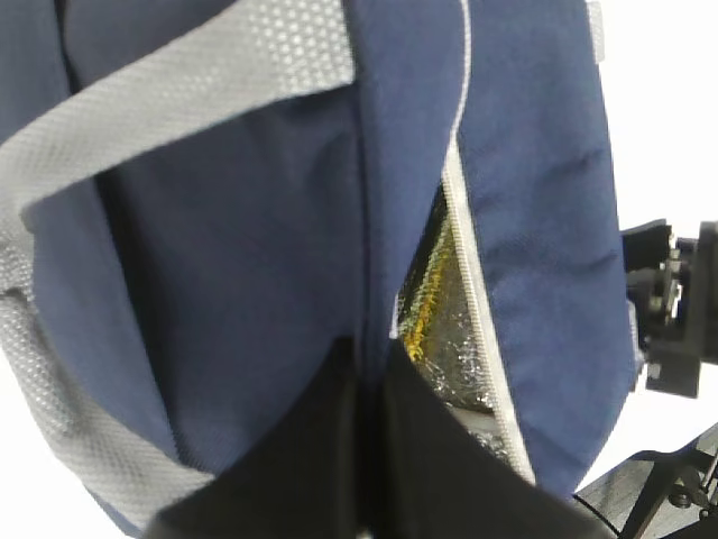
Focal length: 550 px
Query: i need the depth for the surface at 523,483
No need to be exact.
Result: 3 inches
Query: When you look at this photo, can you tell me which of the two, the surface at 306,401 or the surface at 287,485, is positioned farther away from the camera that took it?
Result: The surface at 306,401
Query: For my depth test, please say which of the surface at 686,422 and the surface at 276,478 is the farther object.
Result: The surface at 686,422
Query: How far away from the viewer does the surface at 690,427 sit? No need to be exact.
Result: 20 inches
